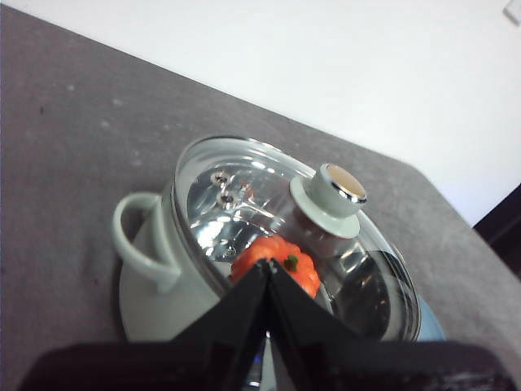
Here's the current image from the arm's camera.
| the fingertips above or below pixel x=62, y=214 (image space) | below |
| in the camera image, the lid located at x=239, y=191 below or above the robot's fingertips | above |
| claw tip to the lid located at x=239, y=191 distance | 25.1 centimeters |
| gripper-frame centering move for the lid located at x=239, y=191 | left: 2.8 centimeters and down: 5.6 centimeters |
